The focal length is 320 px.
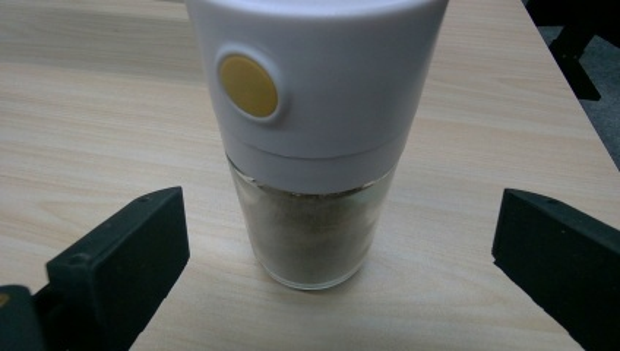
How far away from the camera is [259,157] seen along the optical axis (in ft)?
0.275

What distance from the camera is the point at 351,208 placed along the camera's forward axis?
10.0 cm

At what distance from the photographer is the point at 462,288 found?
6.20 inches

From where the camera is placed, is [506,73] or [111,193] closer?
[111,193]

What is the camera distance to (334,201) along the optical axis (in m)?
0.095

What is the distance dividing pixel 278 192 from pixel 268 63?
1.65 inches

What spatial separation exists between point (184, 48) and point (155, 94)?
0.074 m

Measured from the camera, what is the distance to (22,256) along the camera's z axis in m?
0.169

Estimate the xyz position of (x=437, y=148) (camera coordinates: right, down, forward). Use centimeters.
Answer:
(9.0, -1.9, 22.1)

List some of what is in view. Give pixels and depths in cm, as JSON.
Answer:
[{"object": "grinder", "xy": [315, 146], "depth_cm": 7.6}]

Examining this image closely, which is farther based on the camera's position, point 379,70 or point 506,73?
point 506,73

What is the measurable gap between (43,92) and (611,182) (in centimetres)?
42.6

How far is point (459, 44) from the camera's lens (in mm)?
317

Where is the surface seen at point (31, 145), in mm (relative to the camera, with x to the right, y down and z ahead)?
(-197, -21, 224)

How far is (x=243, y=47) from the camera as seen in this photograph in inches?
2.40

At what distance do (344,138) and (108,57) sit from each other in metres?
0.319

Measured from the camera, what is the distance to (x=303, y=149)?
7.7 centimetres

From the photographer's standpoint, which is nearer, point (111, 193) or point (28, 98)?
point (111, 193)
